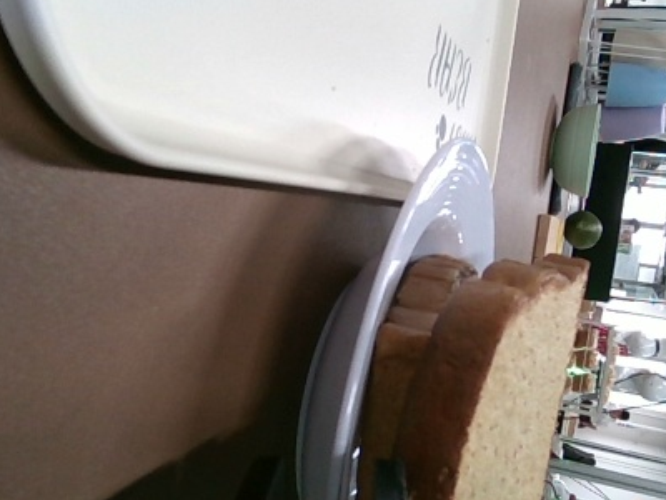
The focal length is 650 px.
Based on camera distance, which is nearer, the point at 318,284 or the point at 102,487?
the point at 102,487

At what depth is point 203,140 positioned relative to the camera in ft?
0.470

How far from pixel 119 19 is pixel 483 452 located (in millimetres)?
138

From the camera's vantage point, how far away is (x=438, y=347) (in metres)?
0.168

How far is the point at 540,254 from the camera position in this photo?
882 millimetres

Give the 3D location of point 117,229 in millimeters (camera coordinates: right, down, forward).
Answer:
(-41, -4, 126)

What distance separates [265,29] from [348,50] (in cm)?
5.4

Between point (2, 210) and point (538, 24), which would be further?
point (538, 24)

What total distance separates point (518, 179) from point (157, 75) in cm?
55.4

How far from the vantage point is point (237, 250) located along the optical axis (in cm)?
16.7

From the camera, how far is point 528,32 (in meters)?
0.559

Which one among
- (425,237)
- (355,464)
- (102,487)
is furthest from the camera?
(425,237)

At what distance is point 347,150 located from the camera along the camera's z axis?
8.75 inches

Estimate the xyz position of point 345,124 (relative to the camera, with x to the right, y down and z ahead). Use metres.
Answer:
(0.004, -0.042, 0.220)

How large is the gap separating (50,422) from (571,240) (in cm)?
107.8

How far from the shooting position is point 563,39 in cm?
85.2

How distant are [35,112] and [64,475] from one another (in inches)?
2.58

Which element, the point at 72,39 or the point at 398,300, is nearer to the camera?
the point at 72,39

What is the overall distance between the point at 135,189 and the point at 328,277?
10.3 centimetres

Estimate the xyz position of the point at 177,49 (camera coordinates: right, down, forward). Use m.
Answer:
(-0.031, -0.040, 0.134)

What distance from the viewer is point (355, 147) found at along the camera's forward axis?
0.230 metres

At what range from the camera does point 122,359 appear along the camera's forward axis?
132 mm

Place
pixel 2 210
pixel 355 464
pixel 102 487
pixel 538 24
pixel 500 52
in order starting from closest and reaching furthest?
pixel 2 210 → pixel 102 487 → pixel 355 464 → pixel 500 52 → pixel 538 24
